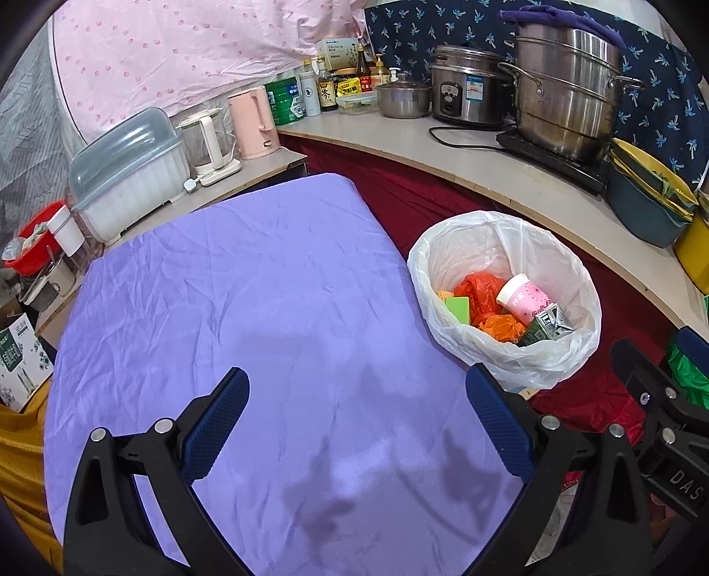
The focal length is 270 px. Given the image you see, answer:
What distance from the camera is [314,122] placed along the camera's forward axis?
832 millimetres

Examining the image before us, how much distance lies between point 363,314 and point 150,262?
1.391 feet

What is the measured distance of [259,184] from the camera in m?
0.702

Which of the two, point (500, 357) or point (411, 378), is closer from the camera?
point (500, 357)

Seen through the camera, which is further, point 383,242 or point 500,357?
point 383,242

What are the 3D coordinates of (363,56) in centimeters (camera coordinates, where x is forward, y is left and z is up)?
(85.0, -3.4, 98.5)

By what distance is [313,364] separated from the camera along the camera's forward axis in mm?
268

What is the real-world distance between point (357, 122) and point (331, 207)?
47.4cm

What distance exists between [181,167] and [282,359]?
0.703 meters

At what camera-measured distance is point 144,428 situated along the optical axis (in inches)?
8.27

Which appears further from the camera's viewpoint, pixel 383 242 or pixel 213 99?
pixel 213 99

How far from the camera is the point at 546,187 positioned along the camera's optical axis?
410 mm

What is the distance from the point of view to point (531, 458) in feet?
0.170

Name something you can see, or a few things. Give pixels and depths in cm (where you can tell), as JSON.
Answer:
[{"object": "white plastic bag", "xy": [550, 248], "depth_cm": 33.4}, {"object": "purple-covered table", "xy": [248, 288], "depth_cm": 34.8}, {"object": "grey-green carton", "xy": [550, 326], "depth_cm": 24.5}, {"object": "pink paper cup", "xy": [525, 297], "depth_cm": 34.4}, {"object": "dish box", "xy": [129, 173]}, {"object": "green box", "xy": [459, 309]}]

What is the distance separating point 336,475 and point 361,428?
4.9cm

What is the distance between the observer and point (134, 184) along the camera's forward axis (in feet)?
1.738

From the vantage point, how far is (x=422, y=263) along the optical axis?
0.311 meters

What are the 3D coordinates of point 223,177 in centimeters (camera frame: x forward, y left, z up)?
(71.2, 40.0, 33.3)
